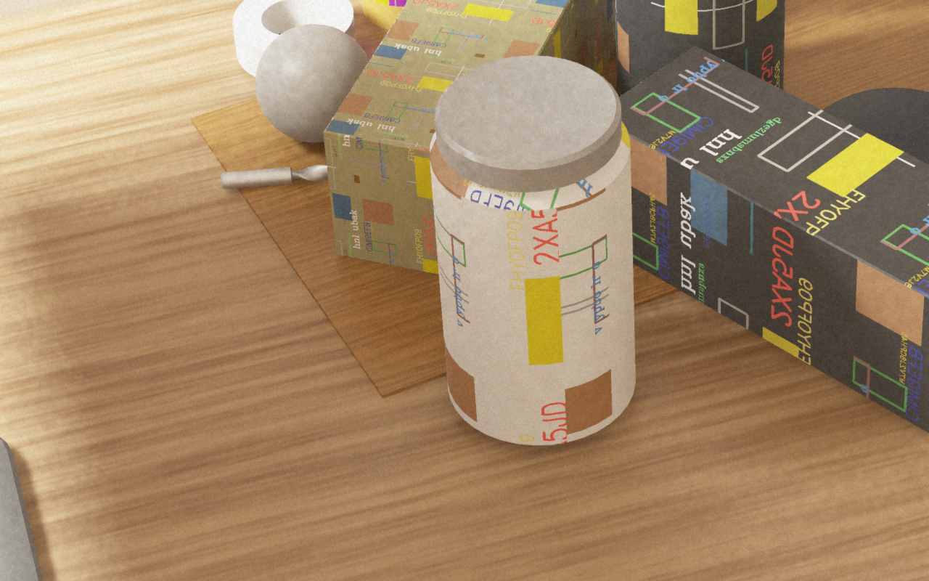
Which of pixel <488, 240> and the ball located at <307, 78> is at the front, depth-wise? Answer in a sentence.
Comparing how far pixel <488, 240> and the ball located at <307, 78> are from the camera, the nearer is pixel <488, 240>.

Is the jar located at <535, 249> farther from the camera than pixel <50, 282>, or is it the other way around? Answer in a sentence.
Looking at the jar located at <535, 249> and pixel <50, 282>, the one further back is pixel <50, 282>.

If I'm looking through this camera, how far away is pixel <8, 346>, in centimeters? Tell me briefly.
Pixel <8, 346> appears at a camera distance of 132 centimeters.

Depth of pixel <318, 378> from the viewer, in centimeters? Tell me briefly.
The camera's distance to pixel <318, 378> comes out to 130 centimeters.

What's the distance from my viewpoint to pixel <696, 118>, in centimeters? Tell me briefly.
From the lens, pixel <696, 118> is about 130 centimeters away.

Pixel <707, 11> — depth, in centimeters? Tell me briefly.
The camera's distance to pixel <707, 11> comes out to 134 centimeters.

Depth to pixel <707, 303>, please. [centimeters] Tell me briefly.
From the lens, pixel <707, 303> is about 131 centimeters away.

